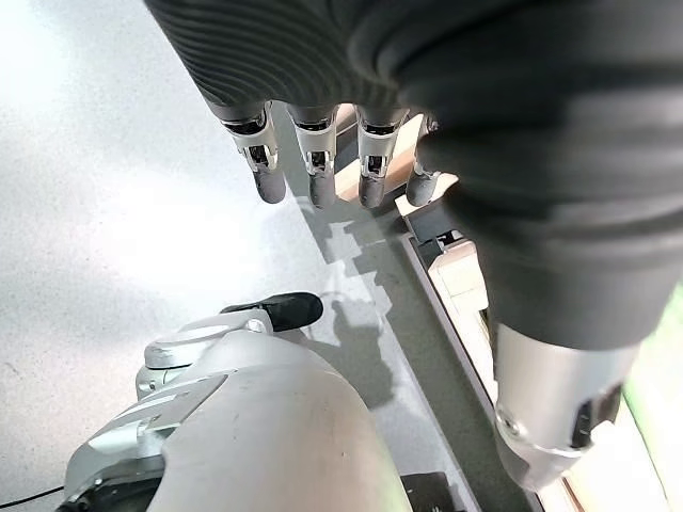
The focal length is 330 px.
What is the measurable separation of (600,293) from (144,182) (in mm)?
782

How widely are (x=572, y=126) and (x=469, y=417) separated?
0.689 metres

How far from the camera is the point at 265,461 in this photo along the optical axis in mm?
113

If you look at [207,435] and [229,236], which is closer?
[207,435]

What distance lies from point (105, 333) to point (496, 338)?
75.3 cm

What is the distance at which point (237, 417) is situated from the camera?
0.449ft

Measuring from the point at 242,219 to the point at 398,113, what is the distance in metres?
0.590

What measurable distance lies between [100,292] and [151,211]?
181 millimetres

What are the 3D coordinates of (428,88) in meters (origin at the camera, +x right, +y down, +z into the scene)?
(0.014, -0.033, 0.058)

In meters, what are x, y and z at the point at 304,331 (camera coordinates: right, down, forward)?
(-0.086, 0.107, 0.642)

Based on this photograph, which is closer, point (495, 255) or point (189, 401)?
point (495, 255)

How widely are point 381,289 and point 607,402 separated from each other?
0.579 metres

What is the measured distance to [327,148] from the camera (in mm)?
162

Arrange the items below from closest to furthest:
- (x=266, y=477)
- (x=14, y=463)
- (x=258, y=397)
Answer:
1. (x=266, y=477)
2. (x=258, y=397)
3. (x=14, y=463)

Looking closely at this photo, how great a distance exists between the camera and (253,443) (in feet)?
0.396

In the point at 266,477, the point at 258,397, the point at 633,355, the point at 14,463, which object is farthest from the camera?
the point at 14,463

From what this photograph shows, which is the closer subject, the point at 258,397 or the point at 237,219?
the point at 258,397

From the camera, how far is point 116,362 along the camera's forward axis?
2.077 feet

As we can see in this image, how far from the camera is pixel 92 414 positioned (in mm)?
621

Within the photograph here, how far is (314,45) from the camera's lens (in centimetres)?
7.0

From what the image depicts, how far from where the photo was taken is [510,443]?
8.6 centimetres

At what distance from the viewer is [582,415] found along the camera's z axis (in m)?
0.074

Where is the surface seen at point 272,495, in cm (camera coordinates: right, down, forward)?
(-2.3, 6.7, 10.2)
